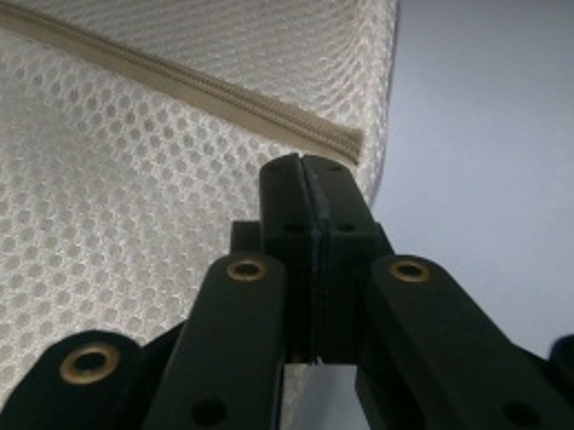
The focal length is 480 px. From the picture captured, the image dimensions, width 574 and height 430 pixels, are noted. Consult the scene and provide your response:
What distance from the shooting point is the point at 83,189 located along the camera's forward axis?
0.105 m

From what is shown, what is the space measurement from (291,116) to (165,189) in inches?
1.38

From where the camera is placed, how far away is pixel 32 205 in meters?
0.102

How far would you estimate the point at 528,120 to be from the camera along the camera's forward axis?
0.449 feet

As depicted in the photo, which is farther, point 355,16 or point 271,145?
point 355,16

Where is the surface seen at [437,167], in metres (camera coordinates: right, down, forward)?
(0.039, -0.012, 0.126)

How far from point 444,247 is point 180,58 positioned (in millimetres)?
82

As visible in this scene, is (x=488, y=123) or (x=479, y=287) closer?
(x=479, y=287)

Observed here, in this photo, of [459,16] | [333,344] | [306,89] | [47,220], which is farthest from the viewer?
[459,16]

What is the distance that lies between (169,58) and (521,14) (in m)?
0.115

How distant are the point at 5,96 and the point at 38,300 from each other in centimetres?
5.3

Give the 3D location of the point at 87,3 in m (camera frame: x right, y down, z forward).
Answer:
(-0.056, -0.060, 0.133)

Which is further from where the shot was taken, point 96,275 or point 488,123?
point 488,123

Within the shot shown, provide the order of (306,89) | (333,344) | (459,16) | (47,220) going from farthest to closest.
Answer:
1. (459,16)
2. (306,89)
3. (47,220)
4. (333,344)

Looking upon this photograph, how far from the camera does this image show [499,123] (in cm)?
13.6

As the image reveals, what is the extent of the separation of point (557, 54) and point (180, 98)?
11.7 centimetres

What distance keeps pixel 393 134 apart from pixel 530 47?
0.197ft

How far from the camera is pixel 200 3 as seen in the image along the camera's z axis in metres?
0.138

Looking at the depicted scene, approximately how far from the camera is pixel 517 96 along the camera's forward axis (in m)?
0.141

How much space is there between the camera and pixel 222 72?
0.124 meters

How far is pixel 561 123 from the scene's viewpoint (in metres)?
0.138

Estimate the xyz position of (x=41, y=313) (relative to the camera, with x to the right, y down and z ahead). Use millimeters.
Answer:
(-49, 20, 93)

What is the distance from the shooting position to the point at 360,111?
12.1 cm
